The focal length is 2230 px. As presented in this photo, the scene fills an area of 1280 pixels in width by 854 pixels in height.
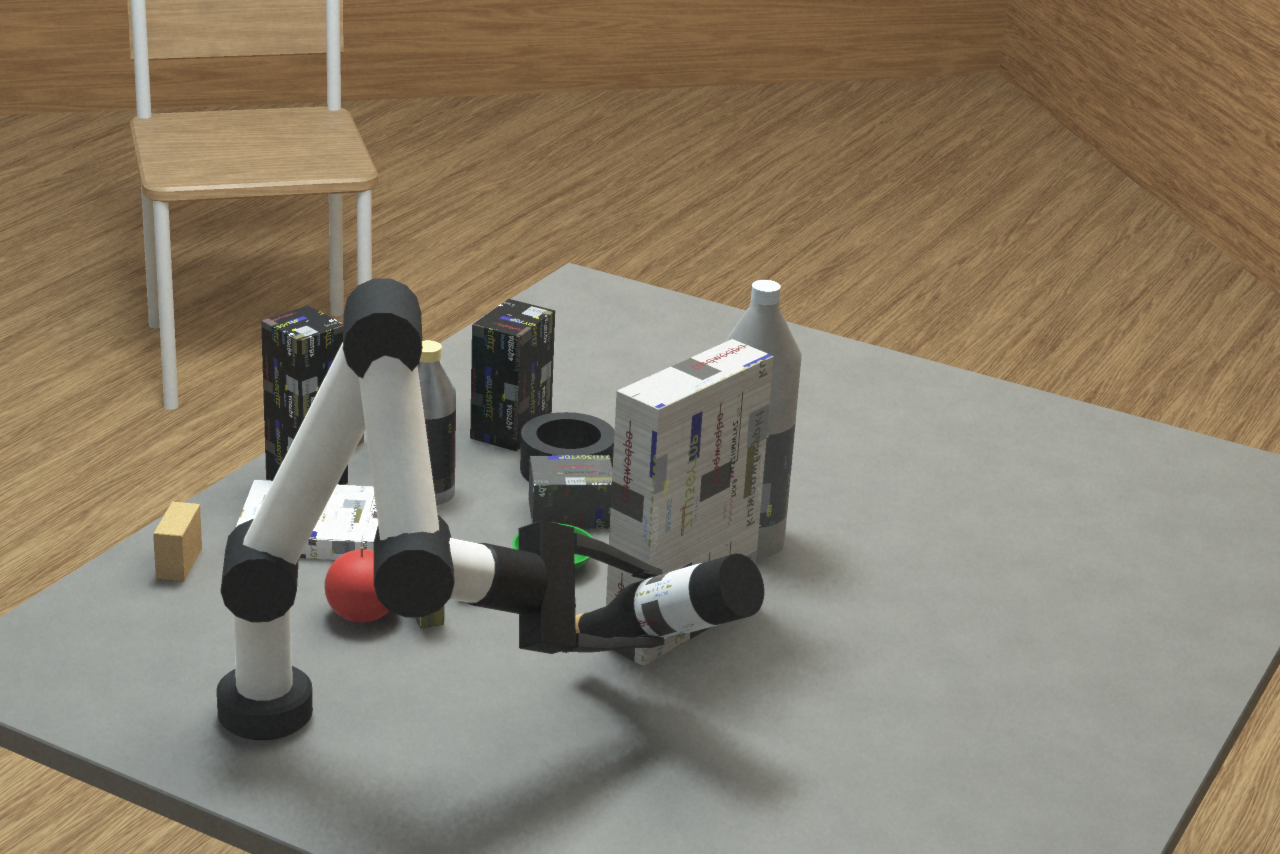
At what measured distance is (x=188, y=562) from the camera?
7.786 ft

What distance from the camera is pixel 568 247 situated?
5145 mm

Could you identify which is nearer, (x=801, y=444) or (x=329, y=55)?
(x=801, y=444)

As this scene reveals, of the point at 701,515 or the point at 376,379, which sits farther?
the point at 701,515

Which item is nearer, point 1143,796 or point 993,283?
point 1143,796

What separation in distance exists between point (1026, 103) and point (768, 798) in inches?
174.94

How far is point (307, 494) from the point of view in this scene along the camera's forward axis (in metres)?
2.020

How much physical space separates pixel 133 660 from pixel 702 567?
1.947ft

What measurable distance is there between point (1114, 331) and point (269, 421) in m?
2.773

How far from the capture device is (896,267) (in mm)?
5137

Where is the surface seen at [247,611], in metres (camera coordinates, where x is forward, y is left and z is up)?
(2.057, 0.362, -0.170)

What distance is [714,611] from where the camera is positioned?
6.761 feet

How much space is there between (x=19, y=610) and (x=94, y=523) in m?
1.657

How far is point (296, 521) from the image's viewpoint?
2032 mm

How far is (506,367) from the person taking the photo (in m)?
2.619

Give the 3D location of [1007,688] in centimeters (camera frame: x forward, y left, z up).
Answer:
(226.2, -37.3, -26.5)

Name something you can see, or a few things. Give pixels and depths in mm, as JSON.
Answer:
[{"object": "box", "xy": [177, 541], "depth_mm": 2342}]

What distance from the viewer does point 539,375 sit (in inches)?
105.02
